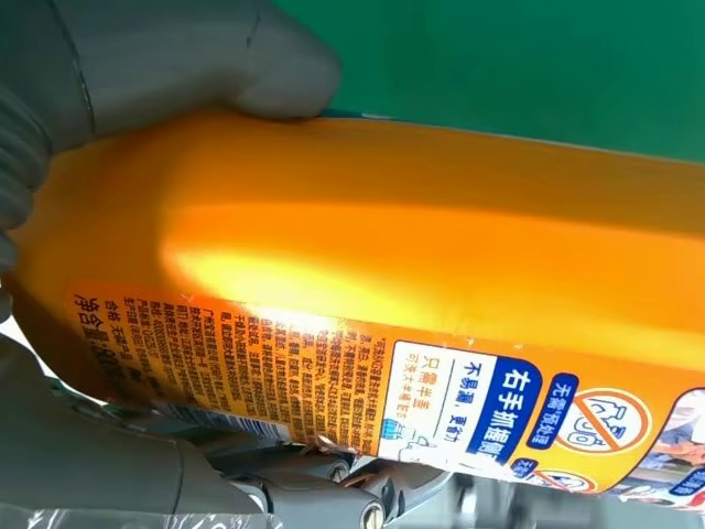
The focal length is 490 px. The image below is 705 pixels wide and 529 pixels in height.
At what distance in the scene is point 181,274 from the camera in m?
0.082

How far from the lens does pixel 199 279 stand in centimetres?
8.1

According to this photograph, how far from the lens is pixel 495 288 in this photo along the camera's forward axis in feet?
0.255

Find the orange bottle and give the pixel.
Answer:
(502, 254)

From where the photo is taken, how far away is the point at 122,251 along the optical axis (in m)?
0.084

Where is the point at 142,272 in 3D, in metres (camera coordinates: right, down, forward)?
(-0.035, 0.001, 0.083)

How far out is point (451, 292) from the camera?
0.078m

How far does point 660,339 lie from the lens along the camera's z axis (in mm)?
76

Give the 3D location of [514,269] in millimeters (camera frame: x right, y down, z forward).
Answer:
(26, 1, 78)

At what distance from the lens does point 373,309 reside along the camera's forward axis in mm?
79

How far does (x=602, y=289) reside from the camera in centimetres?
7.6
